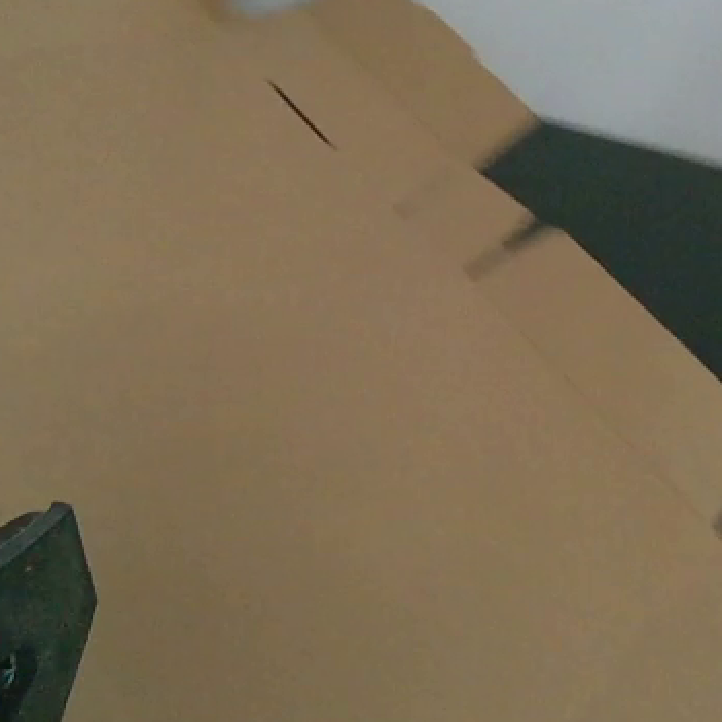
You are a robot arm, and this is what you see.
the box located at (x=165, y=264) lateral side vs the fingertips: Left
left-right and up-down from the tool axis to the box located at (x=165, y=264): Left 0.131 m, down 0.079 m
